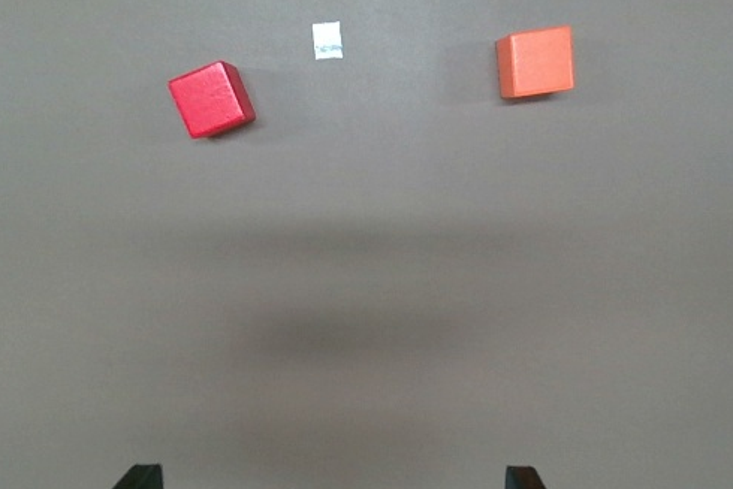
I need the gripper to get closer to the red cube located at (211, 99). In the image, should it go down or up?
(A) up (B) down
(A) up
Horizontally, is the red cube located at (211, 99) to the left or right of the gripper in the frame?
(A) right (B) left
(B) left
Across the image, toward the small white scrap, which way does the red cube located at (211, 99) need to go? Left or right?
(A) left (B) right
(B) right
